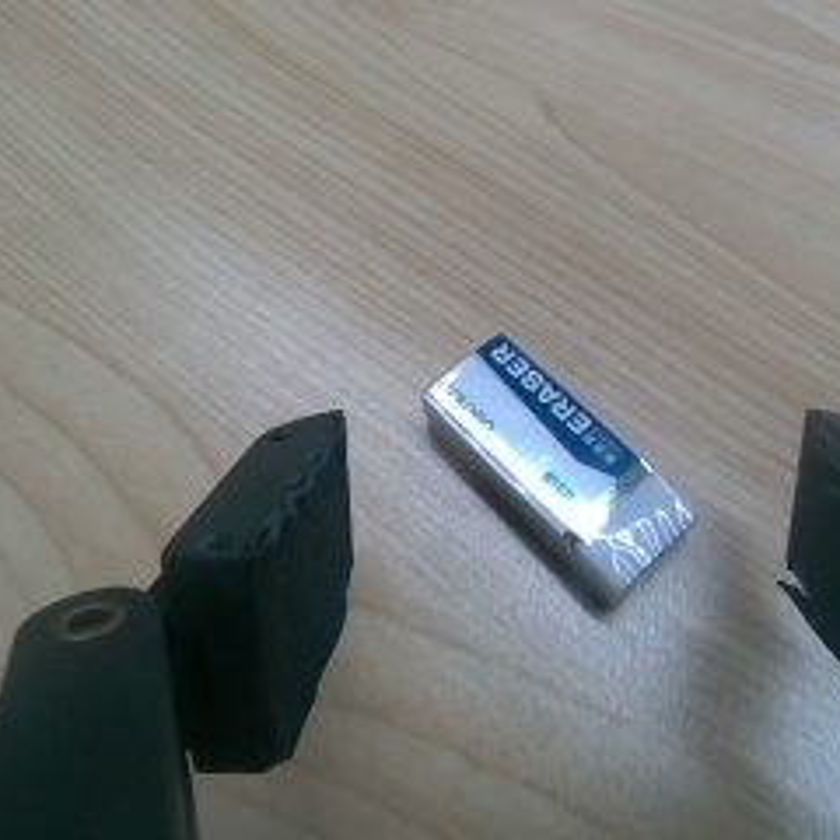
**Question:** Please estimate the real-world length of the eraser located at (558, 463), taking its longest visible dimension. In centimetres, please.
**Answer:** 4.3 cm

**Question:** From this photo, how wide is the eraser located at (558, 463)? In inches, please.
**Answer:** 0.7 in

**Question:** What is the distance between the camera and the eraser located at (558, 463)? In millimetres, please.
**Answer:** 115 mm

